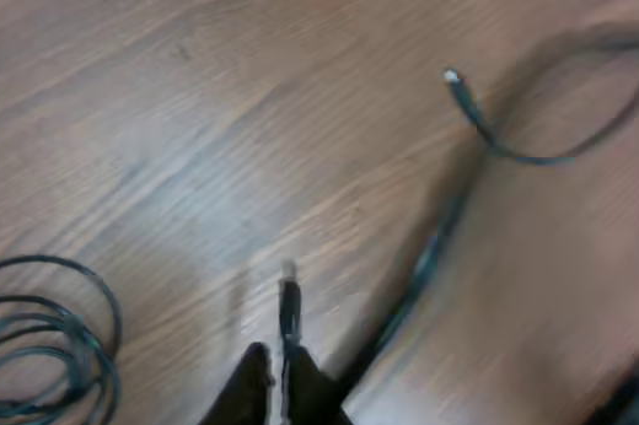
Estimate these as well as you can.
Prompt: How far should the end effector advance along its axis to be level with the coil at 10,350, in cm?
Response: 16.2 cm

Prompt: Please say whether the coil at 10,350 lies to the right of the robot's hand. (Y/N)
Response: N

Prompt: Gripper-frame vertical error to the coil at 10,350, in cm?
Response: down 15.5 cm

